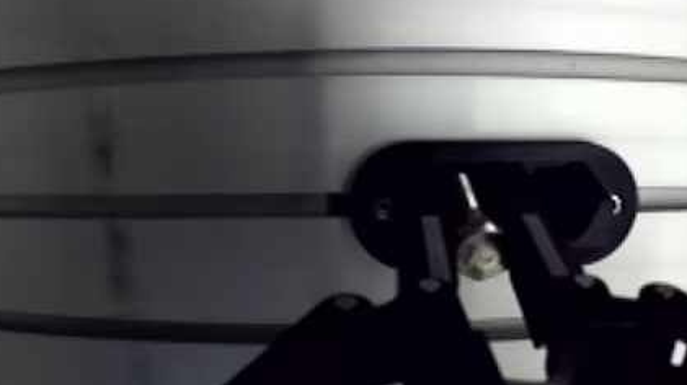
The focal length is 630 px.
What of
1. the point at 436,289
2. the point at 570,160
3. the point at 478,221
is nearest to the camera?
the point at 436,289

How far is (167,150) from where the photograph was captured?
22.0cm

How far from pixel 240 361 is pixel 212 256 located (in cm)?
4.3

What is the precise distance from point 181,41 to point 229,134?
3.7cm

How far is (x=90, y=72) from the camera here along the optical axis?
22.1cm

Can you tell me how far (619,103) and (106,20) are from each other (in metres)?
0.19

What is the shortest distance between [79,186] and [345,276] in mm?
106

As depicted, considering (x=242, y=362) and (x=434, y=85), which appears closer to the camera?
(x=434, y=85)

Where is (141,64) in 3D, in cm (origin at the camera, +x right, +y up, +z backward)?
(-7.5, 4.7, -22.0)

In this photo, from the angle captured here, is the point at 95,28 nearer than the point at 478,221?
No

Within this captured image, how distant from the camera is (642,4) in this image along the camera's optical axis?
0.20 metres

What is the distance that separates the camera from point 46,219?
0.23m

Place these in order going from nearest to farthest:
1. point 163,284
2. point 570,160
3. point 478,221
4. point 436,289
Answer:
point 436,289 → point 478,221 → point 570,160 → point 163,284

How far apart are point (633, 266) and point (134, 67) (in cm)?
20.4

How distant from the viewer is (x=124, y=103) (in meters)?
0.22

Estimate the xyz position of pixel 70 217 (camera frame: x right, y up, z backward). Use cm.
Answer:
(-10.6, -1.0, -22.7)

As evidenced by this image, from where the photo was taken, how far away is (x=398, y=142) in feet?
0.70

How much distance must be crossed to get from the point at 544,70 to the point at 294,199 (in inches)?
4.04

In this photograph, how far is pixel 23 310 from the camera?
23.4 cm

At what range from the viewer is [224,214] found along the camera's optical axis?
0.23 m

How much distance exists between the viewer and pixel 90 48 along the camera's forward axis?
0.698 feet

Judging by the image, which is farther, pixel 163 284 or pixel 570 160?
pixel 163 284

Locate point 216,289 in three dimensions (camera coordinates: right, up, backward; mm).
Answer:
(-47, -36, -229)
